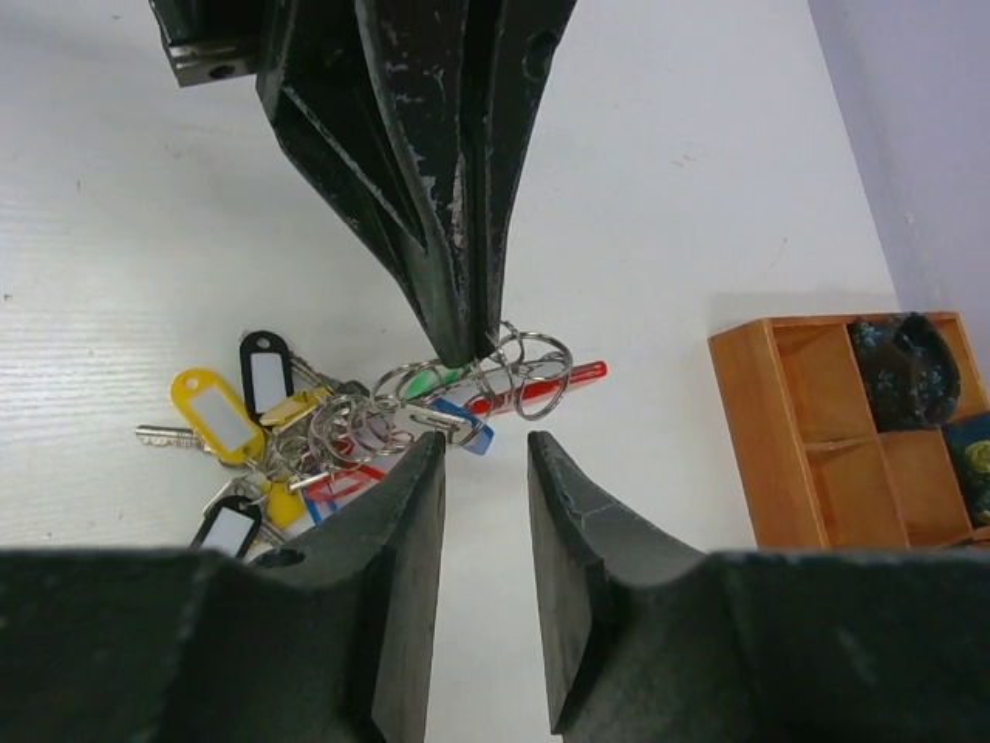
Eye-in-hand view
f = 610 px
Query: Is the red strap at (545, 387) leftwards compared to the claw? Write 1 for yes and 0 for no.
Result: 0
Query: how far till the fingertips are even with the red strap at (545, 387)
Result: Roughly 2.7 cm.
